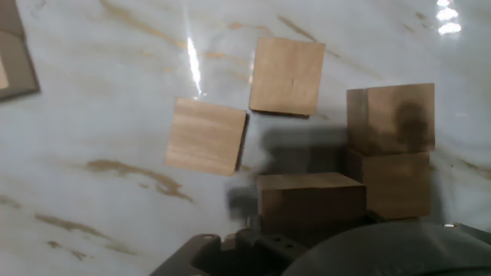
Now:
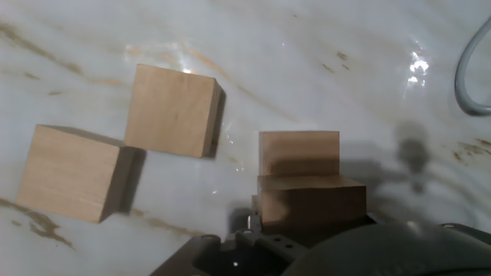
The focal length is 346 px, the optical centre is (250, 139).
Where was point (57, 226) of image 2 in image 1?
[179, 185]
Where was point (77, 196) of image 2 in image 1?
[214, 155]
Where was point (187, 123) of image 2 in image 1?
[303, 85]
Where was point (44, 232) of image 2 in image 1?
[168, 191]
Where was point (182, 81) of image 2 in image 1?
[297, 49]
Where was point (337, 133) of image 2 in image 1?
[432, 84]
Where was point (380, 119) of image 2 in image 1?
[456, 72]
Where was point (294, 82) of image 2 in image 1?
[378, 43]
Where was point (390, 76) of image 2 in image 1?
[464, 31]
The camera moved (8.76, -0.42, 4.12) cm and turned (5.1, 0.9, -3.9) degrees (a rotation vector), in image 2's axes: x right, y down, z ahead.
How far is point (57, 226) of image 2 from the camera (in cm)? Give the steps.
In image 1: (179, 185)
Lens distortion: small
Without the rotation = (179, 185) rotated by (-5.1, -0.9, 3.9) degrees = (168, 212)
Disparity in x = 168 - 57 = 111 px
Pixels from centre = 168 - 250 = -82 px
Depth = (focal length · move right - pixels from centre · move ahead) / disparity = (346 · 8.76 - (-82) · 4.12) / 111 = (3030.96 - (-337.84)) / 111 = 3368.8 / 111 = 30.3 cm
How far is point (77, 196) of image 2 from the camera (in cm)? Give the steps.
In image 1: (214, 155)
Lens distortion: small
Without the rotation = (214, 155) rotated by (-5.1, -0.9, 3.9) degrees = (206, 183)
Disparity in x = 206 - 77 = 129 px
Pixels from centre = 206 - 250 = -44 px
Depth = (focal length · move right - pixels from centre · move ahead) / disparity = (346 · 8.76 - (-44) · 4.12) / 129 = (3030.96 - (-181.28)) / 129 = 3212.24 / 129 = 24.9 cm
